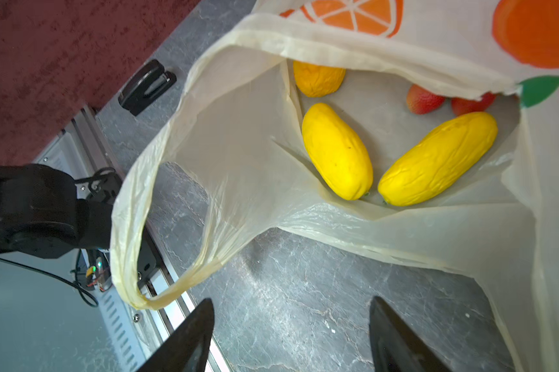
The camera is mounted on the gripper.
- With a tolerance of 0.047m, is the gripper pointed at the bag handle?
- No.
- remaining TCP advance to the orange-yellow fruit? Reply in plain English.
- 0.236m forward.
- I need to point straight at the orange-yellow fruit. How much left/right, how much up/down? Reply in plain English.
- Shift it 0.034m to the right and 0.080m up.
